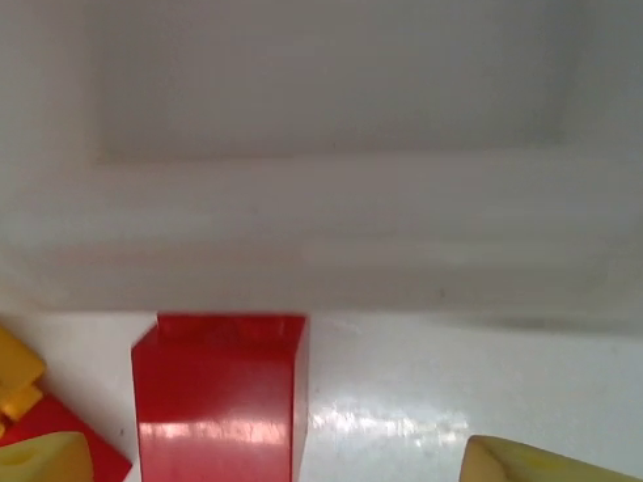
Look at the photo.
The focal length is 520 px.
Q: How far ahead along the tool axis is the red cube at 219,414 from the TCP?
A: 0.007 metres
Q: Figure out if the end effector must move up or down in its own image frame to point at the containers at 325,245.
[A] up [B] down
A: A
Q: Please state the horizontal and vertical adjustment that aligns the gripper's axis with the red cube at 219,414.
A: left 0.011 metres, up 0.004 metres
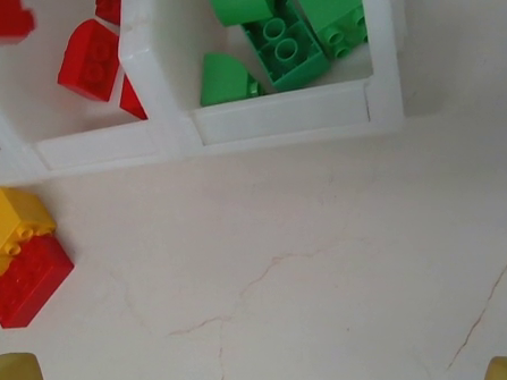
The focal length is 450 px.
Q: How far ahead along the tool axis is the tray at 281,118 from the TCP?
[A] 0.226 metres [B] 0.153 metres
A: B
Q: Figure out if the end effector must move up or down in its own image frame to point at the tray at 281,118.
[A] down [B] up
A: B
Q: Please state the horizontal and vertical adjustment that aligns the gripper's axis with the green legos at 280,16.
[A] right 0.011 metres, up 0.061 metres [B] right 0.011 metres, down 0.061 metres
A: A
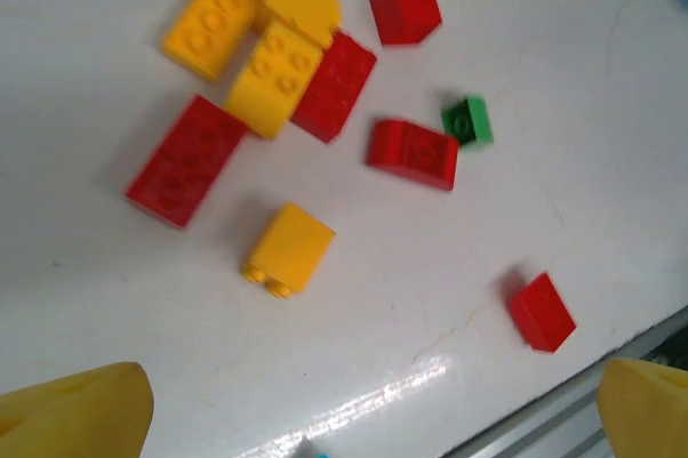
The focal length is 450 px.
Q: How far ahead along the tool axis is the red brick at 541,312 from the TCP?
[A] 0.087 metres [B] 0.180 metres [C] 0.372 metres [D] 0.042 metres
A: B
